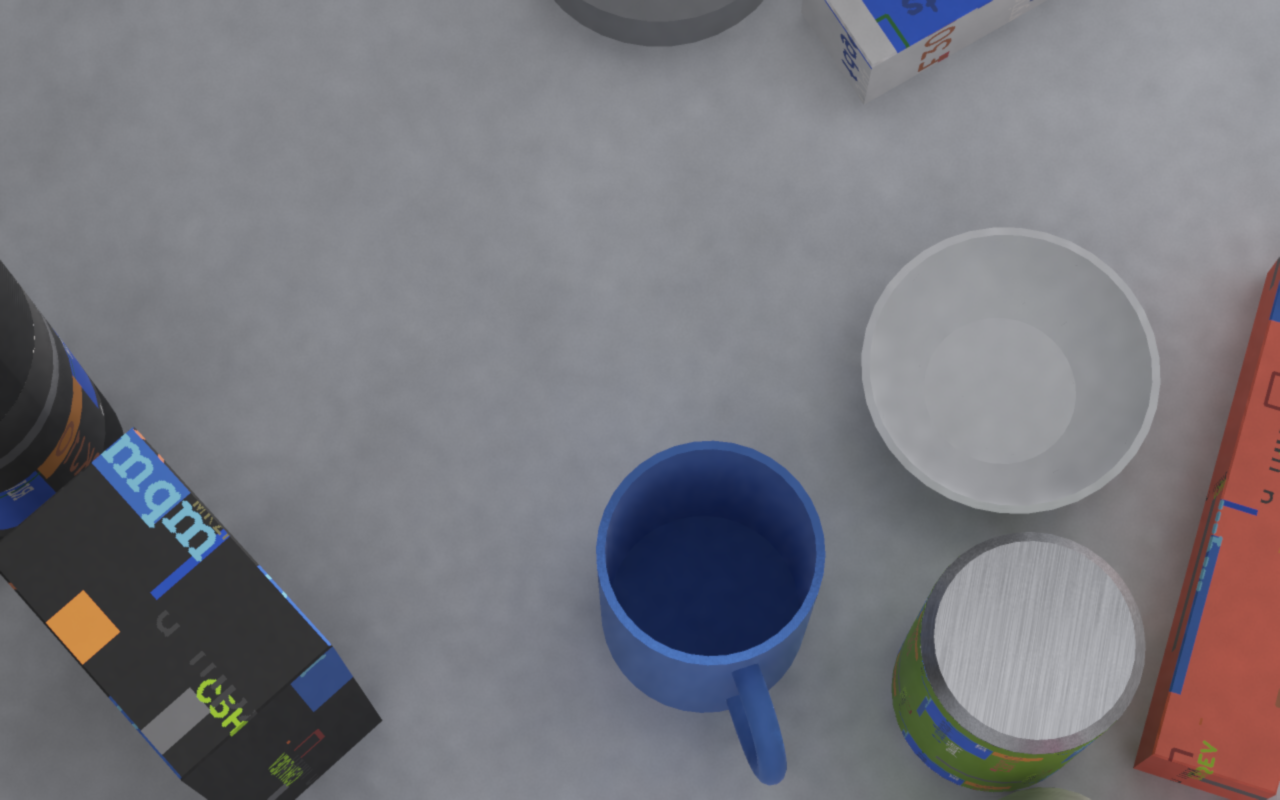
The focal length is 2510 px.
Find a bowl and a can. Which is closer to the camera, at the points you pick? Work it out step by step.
Bowl: at (1010, 370), depth: about 95.9 cm
Can: at (1017, 661), depth: about 82.1 cm
Depths: 82.1 < 95.9
Closer: can
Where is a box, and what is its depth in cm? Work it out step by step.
Pixel: (185, 630)
Edges: (112, 700), (262, 569)
Span in the image = sqrt((262 - 112)^2 + (700 - 569)^2) = 199 px
Physical span: about 6.1 cm
Distance from the camera = focal length * physical span / span in the image = 2510 * 6.1 / 199 = 76.9 cm
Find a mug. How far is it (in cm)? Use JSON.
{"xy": [711, 585], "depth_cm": 93.6}
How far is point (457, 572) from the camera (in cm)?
94.2
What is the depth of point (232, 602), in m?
0.781
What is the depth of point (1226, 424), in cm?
95.5
